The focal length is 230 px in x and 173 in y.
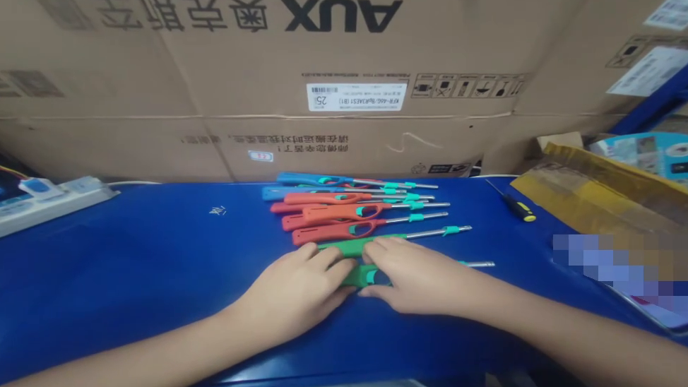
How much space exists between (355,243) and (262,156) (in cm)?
27.4

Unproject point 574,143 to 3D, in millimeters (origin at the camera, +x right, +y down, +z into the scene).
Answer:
(439, -124, 445)

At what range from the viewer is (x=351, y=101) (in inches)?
13.75

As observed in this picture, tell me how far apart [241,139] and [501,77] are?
420 mm

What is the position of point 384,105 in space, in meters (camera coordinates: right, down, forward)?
(0.061, -0.180, 0.357)

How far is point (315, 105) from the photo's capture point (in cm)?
35.2

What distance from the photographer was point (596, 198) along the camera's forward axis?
0.356 meters

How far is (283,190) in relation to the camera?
412 millimetres

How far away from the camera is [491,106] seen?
1.245 feet

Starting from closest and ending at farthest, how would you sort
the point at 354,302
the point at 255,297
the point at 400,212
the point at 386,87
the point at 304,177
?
the point at 255,297, the point at 354,302, the point at 386,87, the point at 400,212, the point at 304,177

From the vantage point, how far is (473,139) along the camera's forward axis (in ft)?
1.407

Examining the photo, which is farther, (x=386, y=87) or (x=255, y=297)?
(x=386, y=87)

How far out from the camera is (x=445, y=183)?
0.481 meters

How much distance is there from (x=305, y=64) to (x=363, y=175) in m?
0.269

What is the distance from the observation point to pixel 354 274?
0.276 m

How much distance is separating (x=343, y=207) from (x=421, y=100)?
9.75 inches

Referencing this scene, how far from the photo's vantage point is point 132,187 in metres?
0.452

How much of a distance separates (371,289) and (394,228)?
0.136m

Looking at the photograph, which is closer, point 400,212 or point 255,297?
point 255,297

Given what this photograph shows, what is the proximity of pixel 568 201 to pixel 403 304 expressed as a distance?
15.05 inches

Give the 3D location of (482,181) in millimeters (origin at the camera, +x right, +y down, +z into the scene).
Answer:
(302, -35, 502)

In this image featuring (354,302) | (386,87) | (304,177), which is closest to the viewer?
(354,302)
